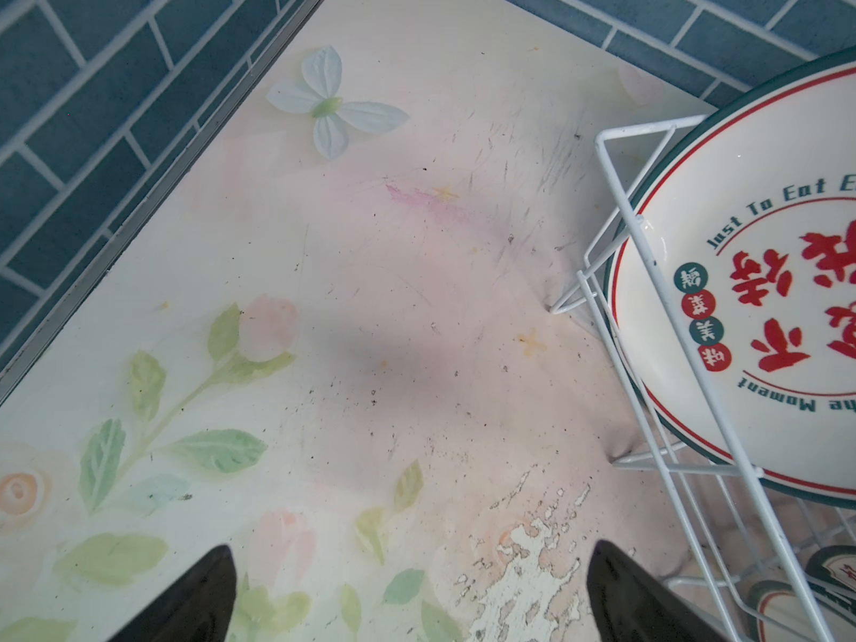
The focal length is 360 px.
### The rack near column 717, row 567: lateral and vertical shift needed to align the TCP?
21.6 cm to the right and 14.8 cm down.

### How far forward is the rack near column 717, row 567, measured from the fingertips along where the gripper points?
Approx. 9.5 cm.

